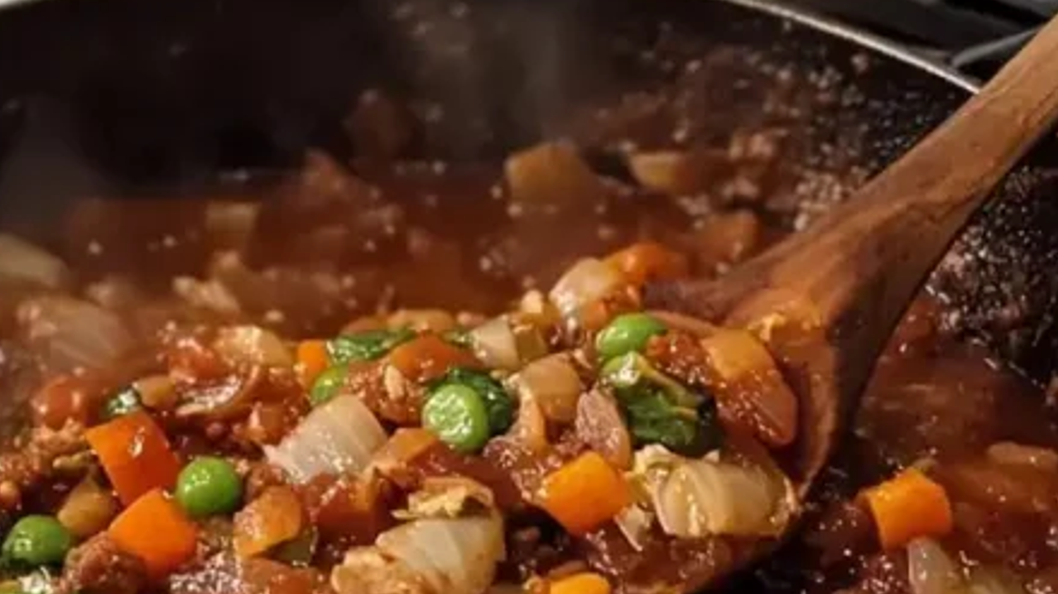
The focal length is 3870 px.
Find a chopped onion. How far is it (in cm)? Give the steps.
Location: (715, 496)
Edge pixels: (636, 474), (789, 513)
Size in pixels = √((789 − 636)² + (513 − 474)²) = 158 px
Real size ≈ 2.7 cm
Depth = focal length × real size / size in pixels = 3870 × 2.7 / 158 = 66.1 cm
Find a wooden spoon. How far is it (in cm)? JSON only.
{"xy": [977, 152], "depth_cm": 67.3}
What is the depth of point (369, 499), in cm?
65.8
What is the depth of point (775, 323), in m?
0.688
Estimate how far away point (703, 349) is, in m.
0.685
